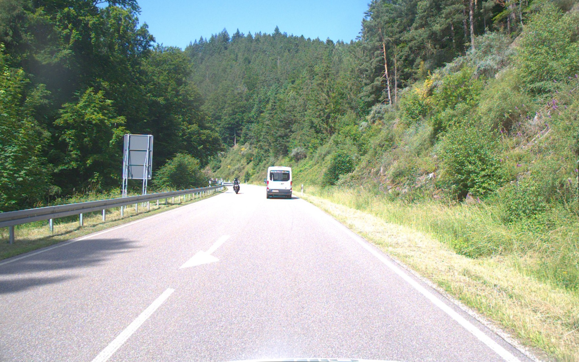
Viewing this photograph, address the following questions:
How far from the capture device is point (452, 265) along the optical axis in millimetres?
8741

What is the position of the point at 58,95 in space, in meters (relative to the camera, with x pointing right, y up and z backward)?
(-18.88, 6.32, -39.09)

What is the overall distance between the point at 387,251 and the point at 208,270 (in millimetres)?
4370

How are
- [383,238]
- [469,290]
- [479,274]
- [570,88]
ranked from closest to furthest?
[469,290] < [479,274] < [383,238] < [570,88]

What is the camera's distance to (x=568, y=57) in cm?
2082

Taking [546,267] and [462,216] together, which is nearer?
[546,267]

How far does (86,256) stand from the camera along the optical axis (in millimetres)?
9632

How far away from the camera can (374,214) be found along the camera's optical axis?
71.0ft

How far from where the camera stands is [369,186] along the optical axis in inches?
1434

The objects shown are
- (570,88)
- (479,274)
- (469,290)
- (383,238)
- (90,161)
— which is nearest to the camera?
(469,290)

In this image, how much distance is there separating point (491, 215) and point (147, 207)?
16.0 metres

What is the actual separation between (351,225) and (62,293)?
37.0ft

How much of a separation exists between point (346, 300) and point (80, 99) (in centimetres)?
3749

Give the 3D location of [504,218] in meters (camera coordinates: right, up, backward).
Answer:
(5.84, -1.07, -13.50)

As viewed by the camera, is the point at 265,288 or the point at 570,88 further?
the point at 570,88

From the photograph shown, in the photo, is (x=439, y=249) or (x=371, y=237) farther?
(x=371, y=237)

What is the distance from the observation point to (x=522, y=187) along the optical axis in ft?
42.2

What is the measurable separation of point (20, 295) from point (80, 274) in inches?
56.8

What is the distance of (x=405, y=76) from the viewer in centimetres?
7911

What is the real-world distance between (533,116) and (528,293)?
1656cm

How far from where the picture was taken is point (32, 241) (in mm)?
11475

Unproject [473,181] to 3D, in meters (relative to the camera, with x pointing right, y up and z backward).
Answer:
(6.34, -0.11, -17.22)

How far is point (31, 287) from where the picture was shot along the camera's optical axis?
6959mm
